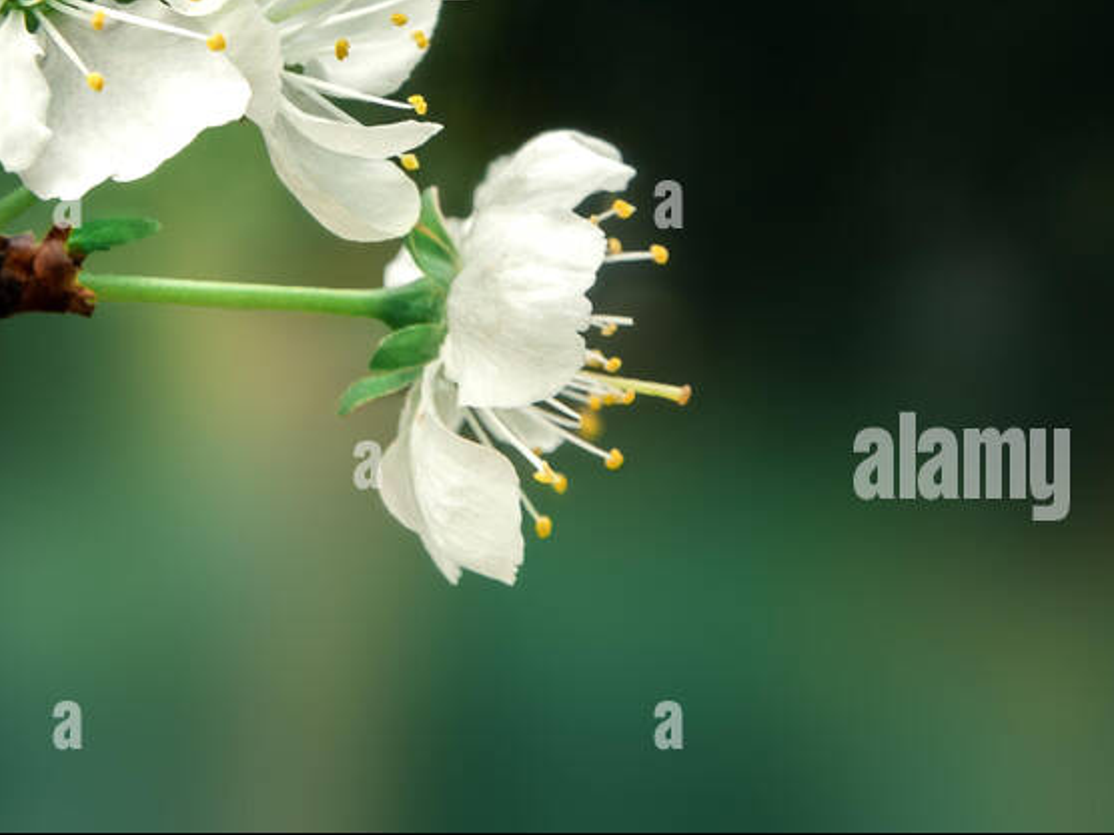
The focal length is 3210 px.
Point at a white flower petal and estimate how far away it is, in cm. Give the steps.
Pixel: (127, 103)
Opposite edges: (5, 161), (225, 57)
Span in pixels = √((225 − 5)² + (161 − 57)²) = 243 px
Physical span ≈ 1.2 cm
Depth = focal length × physical span ÷ span in pixels = 3210 × 1.2 ÷ 243 = 15.9 cm
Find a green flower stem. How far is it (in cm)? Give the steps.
Pixel: (251, 295)
Opposite edges: (83, 281), (405, 307)
Span in pixels = √((405 − 83)² + (307 − 281)²) = 323 px
Physical span ≈ 1.6 cm
Depth = focal length × physical span ÷ span in pixels = 3210 × 1.6 ÷ 323 = 15.9 cm
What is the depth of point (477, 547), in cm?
16.5
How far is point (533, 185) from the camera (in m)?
0.167
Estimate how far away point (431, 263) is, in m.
0.167
